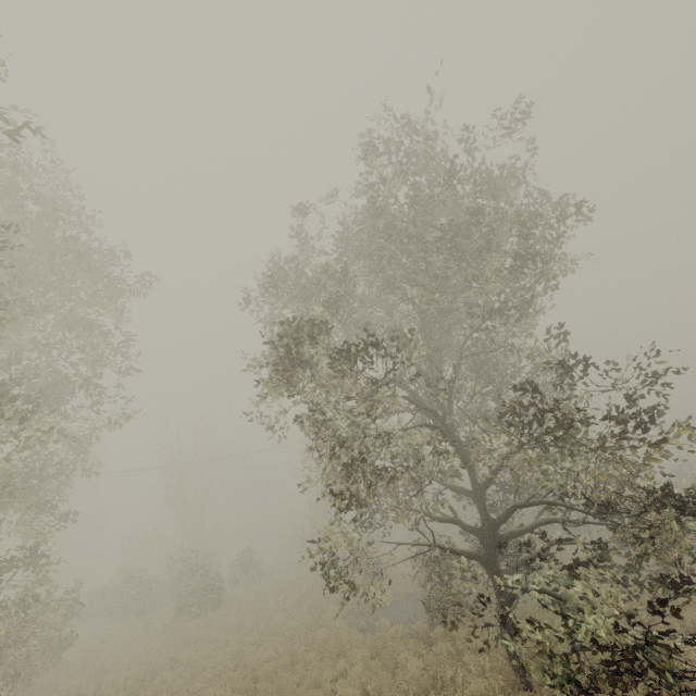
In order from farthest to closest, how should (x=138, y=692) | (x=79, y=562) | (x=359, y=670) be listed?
(x=79, y=562) → (x=138, y=692) → (x=359, y=670)

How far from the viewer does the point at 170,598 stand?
88.1 ft

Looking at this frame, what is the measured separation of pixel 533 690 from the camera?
784 centimetres

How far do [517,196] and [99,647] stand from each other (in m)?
27.4

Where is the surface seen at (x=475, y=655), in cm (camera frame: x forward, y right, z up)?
(1014, 372, -895)

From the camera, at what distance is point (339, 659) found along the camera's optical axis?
12.3m

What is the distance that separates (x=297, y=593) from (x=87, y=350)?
18607 mm

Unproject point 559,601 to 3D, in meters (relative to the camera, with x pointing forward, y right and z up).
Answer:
(7.88, 4.79, -5.75)

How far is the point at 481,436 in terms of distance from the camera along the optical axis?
1002 centimetres

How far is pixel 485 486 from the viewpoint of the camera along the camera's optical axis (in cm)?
984

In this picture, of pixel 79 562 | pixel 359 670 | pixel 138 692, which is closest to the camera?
pixel 359 670

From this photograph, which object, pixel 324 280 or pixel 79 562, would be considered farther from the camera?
pixel 79 562

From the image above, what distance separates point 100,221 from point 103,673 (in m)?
18.2

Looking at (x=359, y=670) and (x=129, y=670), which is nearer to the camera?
(x=359, y=670)

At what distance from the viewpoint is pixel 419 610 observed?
1636cm

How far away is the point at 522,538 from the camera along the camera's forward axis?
1160 cm

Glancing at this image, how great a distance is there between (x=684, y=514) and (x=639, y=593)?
14.5ft

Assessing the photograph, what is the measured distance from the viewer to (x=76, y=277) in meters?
10.9

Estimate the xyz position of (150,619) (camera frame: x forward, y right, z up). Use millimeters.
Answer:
(23031, -13063, -17957)

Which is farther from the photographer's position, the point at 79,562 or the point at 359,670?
the point at 79,562

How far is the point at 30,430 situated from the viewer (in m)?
12.1

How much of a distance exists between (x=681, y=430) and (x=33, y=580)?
1779 cm
